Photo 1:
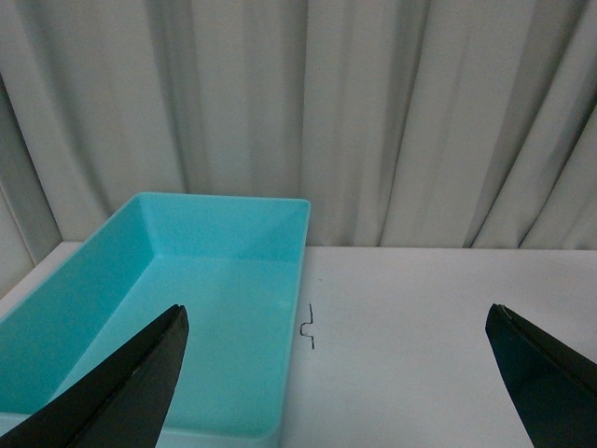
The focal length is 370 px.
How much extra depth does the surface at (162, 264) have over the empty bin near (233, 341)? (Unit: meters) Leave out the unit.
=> 0.118
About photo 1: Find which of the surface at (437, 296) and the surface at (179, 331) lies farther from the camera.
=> surface at (437, 296)
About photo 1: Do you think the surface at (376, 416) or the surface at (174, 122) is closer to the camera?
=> surface at (376, 416)
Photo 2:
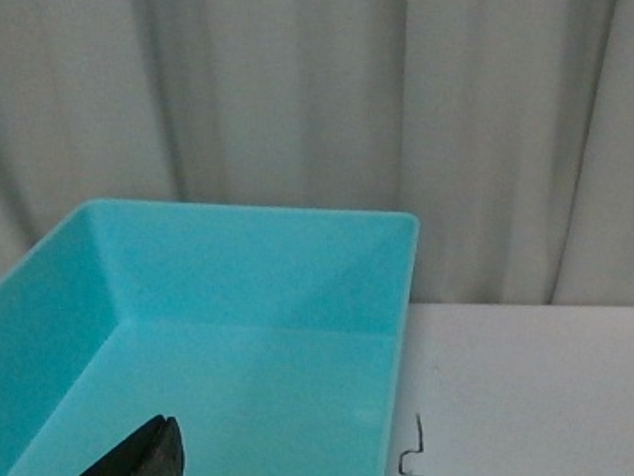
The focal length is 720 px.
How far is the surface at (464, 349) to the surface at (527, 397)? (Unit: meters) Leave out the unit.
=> 0.066
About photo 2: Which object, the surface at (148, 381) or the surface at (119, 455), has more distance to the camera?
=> surface at (148, 381)
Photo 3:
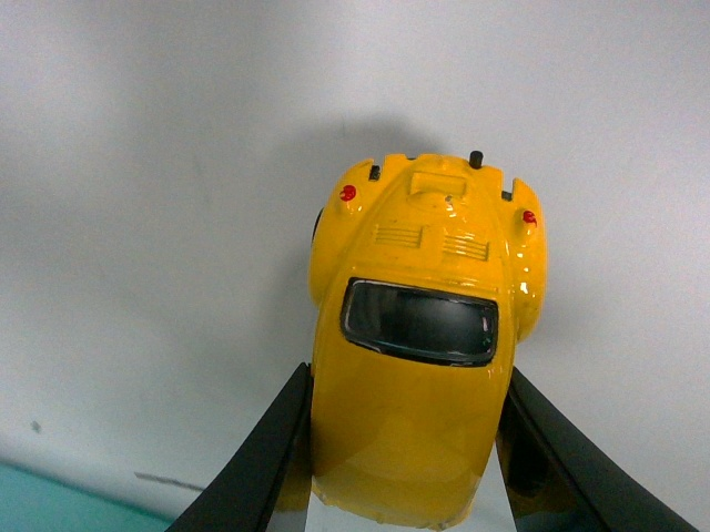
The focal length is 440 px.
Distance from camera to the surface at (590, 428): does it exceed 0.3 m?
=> No.
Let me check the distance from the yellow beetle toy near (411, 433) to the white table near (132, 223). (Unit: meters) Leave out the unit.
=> 0.116
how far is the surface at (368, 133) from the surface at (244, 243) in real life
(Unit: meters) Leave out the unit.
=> 0.051
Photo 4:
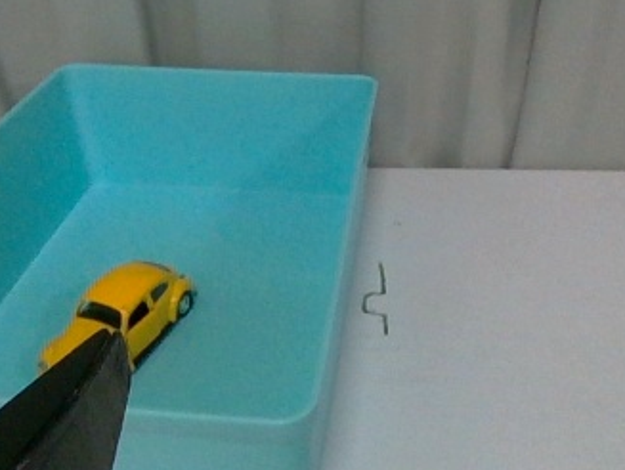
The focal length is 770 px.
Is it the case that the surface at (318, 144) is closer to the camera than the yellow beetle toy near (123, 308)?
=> No.
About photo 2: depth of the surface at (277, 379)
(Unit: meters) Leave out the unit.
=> 0.501
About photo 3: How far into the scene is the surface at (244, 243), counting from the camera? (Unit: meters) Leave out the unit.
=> 0.138
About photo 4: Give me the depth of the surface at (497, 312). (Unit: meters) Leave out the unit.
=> 0.487
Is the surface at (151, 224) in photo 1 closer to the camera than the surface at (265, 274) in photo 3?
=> No.
